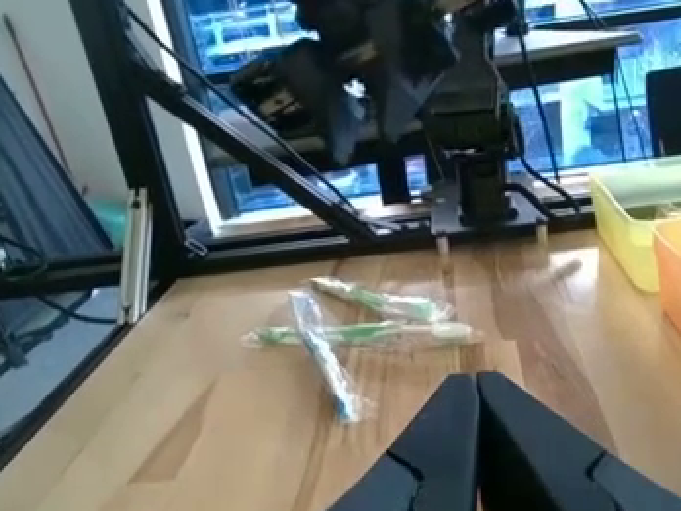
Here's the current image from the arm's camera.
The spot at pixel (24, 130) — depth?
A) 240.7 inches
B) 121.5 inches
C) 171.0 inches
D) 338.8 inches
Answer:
B) 121.5 inches
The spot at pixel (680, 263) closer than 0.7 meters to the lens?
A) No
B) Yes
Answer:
B) Yes
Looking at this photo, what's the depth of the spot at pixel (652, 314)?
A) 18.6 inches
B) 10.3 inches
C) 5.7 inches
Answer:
A) 18.6 inches
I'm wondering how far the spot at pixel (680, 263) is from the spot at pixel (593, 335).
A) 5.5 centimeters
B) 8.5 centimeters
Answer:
B) 8.5 centimeters
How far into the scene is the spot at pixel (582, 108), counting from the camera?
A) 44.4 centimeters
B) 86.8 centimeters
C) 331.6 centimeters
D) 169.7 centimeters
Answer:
C) 331.6 centimeters
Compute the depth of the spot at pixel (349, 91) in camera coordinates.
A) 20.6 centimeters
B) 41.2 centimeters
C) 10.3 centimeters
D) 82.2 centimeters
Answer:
B) 41.2 centimeters
